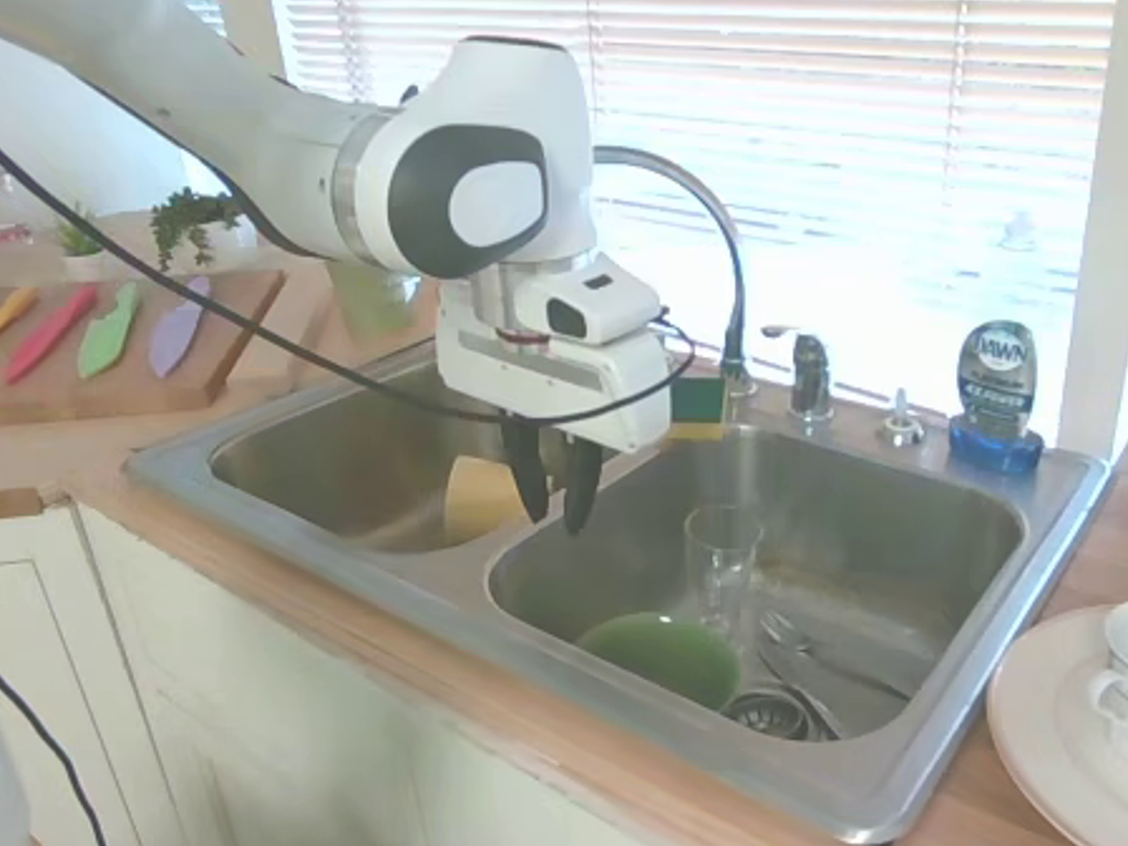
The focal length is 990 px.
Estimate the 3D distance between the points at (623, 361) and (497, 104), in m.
0.170
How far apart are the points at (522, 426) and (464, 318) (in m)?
0.089
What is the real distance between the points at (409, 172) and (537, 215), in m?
0.085
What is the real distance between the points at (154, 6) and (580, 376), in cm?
32.2
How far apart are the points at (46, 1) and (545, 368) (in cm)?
36.0
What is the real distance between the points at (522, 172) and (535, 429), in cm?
23.4
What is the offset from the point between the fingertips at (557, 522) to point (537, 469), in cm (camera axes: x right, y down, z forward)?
-1.5, -4.1, -0.4
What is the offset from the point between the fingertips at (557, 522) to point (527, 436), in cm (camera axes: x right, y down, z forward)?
-1.9, -6.6, -2.2
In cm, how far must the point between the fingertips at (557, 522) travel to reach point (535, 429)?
7.5
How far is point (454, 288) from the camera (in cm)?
72.7
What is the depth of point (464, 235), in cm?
54.1
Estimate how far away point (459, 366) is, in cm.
73.3
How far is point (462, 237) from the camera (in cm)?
53.9
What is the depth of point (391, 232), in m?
0.527
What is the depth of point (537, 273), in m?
0.625
